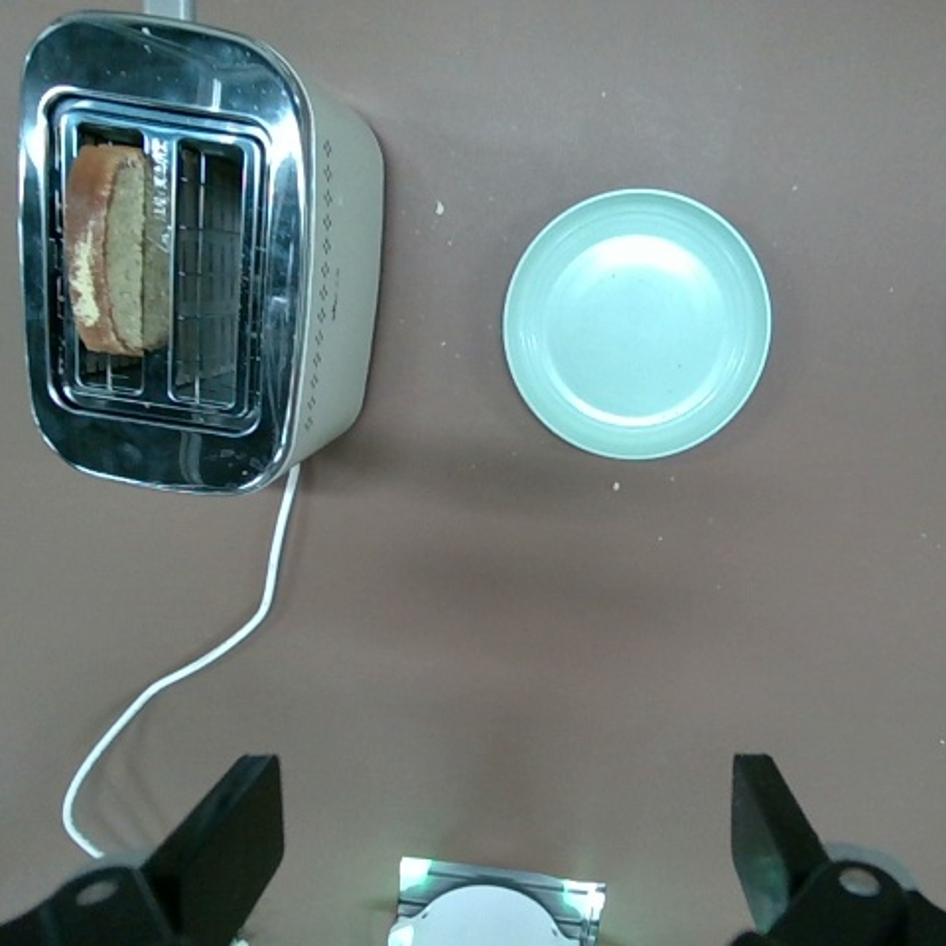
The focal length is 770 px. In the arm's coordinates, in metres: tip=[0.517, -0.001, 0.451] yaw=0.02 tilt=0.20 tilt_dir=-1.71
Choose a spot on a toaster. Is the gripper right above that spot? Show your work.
Toaster: pixel (265, 176)
Where the gripper would land: (563, 399)
Gap right in the image ≈ -0.149 m
Gap up in the image ≈ 0.150 m
Image right, in the arm's axes = (cos(yaw), sin(yaw)) = (cos(0.02), sin(0.02)) = (1.000, 0.020)
Image up, in the arm's axes = (-sin(yaw), cos(yaw)) = (-0.020, 1.000)
Move = gap right · image right + gap up · image up = -0.149 · (1.000, 0.020) + 0.150 · (-0.020, 1.000) = (-0.152, 0.147) m
Goal = tip + move = (0.517, -0.001) + (-0.152, 0.147) = (0.365, 0.146) m
Distance to move = √((-0.152)² + 0.147²) = 0.211 m
Lined up (within 0.02 m)? 0.211 ≥ 0.02, so no
